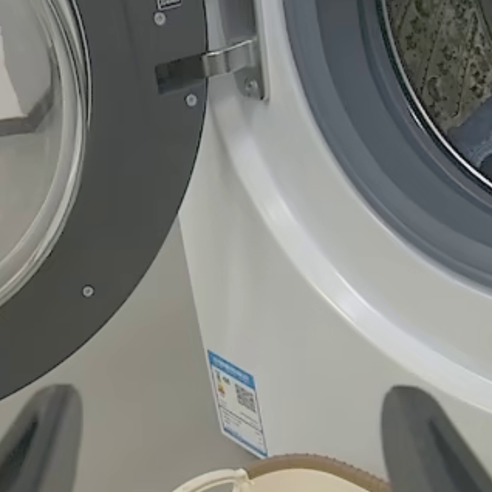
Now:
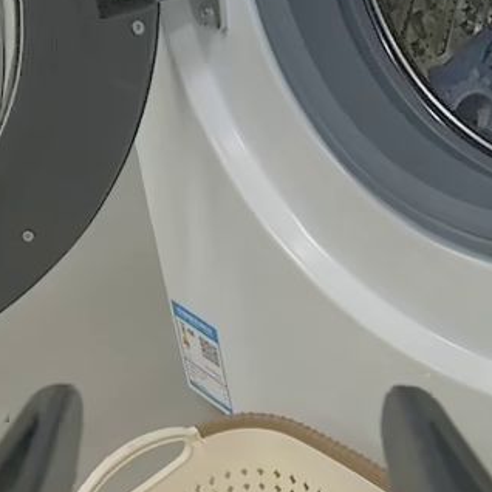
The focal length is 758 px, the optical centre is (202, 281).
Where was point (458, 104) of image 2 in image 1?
[481, 161]
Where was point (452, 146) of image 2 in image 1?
[480, 200]
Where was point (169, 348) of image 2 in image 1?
[198, 398]
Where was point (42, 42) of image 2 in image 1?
[106, 114]
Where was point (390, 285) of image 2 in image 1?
[428, 329]
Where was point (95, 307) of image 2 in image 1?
[121, 359]
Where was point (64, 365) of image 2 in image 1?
[96, 417]
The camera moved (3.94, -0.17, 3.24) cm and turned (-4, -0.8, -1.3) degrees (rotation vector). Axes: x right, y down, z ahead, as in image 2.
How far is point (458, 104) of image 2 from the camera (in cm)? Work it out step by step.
Match in image 1: (481, 161)
Lens distortion: small
Without the rotation = (481, 161) rotated by (4, 0.8, 1.3) degrees = (500, 112)
Parallax in x = 500 - 458 = 42 px
Pixels from centre = 500 - 202 = 298 px
Depth = (focal length * move right - pixels from centre * move ahead) / parallax = (758 * 3.94 - 298 * 3.24) / 42 = (2986.52 - 965.52) / 42 = 2021 / 42 = 48.1 cm
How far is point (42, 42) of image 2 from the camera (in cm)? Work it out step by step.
Match in image 1: (106, 114)
Lens distortion: small
Without the rotation = (106, 114) rotated by (4, 0.8, 1.3) degrees = (120, 56)
Parallax in x = 120 - 42 = 78 px
Pixels from centre = 120 - 202 = -82 px
Depth = (focal length * move right - pixels from centre * move ahead) / parallax = (758 * 3.94 - (-82) * 3.24) / 78 = (2986.52 - (-265.68)) / 78 = 3252.2 / 78 = 41.7 cm
